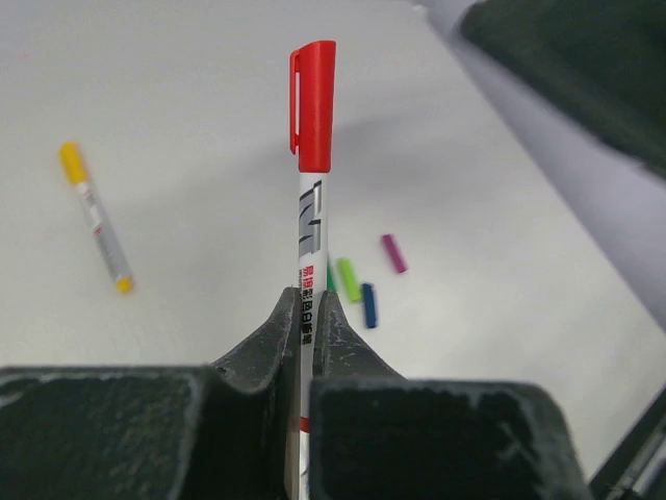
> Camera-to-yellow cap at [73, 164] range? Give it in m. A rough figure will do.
0.33
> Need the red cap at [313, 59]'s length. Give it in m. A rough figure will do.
0.04
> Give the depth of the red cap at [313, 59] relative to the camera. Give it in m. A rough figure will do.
0.13
